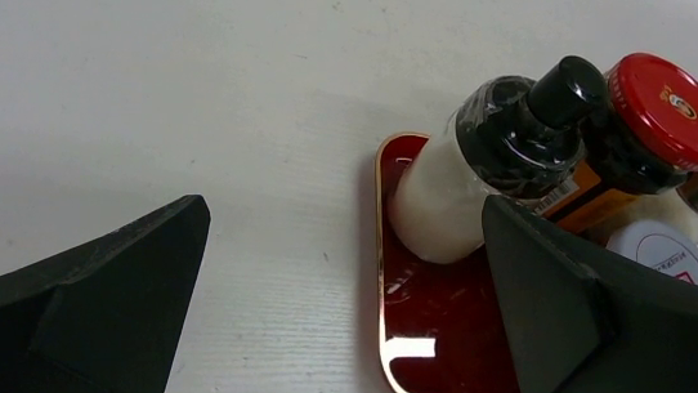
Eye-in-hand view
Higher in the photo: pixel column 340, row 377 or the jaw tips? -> the jaw tips
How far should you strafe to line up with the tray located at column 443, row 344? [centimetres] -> 5.2 to the right
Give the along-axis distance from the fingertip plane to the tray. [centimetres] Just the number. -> 1.2
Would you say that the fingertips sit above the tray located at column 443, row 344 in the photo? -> yes
